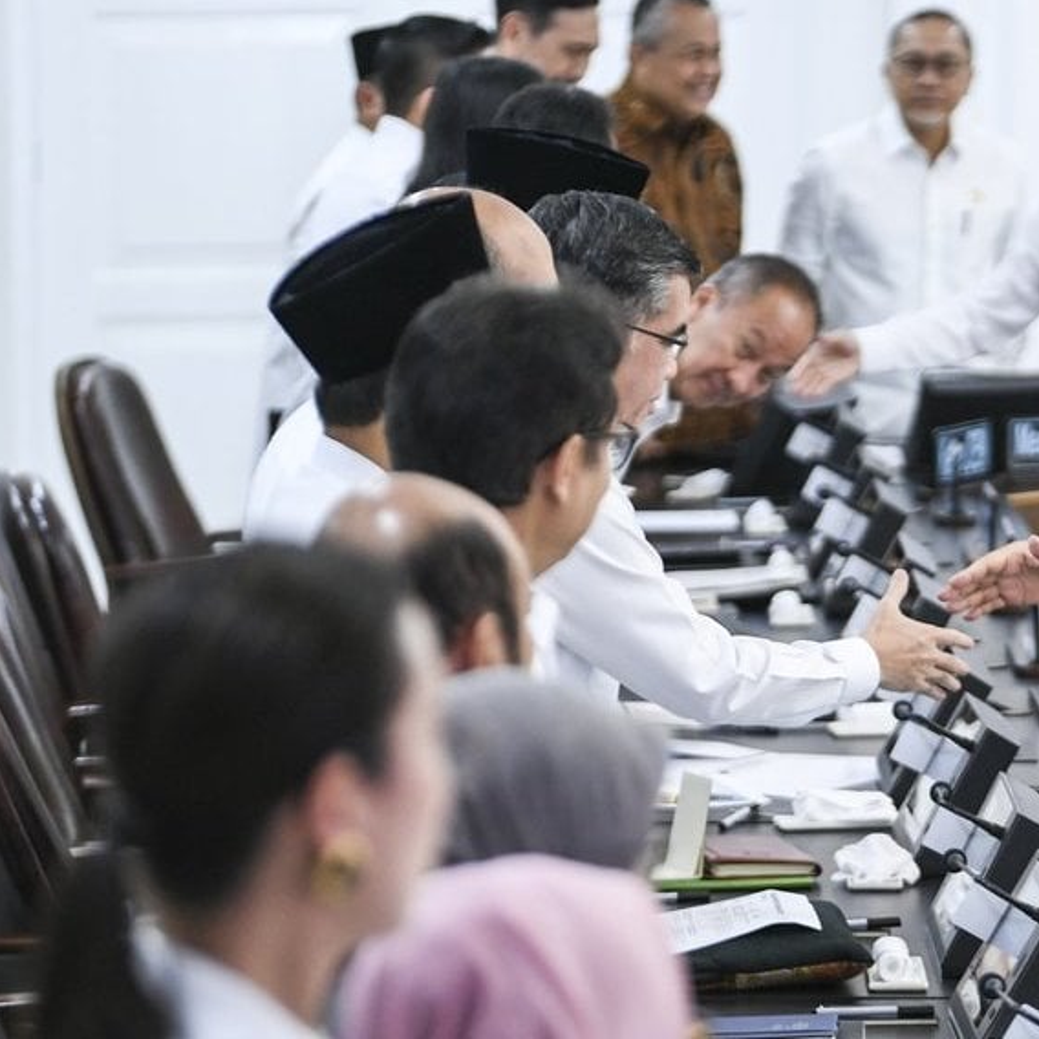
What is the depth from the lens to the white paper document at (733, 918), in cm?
464.7
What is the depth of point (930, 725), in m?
5.60
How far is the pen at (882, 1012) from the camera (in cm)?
441.1
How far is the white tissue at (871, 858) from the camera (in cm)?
513.6
